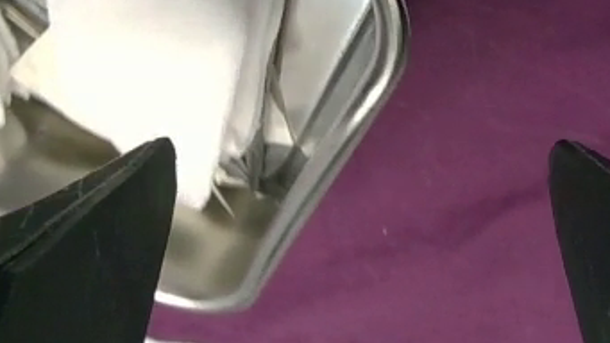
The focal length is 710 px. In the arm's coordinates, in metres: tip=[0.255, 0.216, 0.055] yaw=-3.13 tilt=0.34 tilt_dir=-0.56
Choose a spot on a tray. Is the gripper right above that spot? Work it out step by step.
Tray: at (344, 36)
Spot straight below the gripper: (411, 41)
Error right in the image ~ -0.018 m
Error up in the image ~ -0.001 m
Image right, in the arm's axes = (cos(yaw), sin(yaw)) = (cos(-3.13), sin(-3.13)) = (-1.000, -0.012)
Image up, in the arm's axes = (-sin(yaw), cos(yaw)) = (0.012, -1.000)
Move = error right * image right + error up * image up = -0.018 * (-1.000, -0.012) + (-0.001) * (0.012, -1.000) = (0.018, 0.001) m
Goal = tip + move = (0.255, 0.216) + (0.018, 0.001) = (0.273, 0.217) m
Distance to move = sqrt(0.018**2 + 0.001**2) = 0.018 m
Lined up (within 0.02 m)? 0.018 < 0.02, so yes
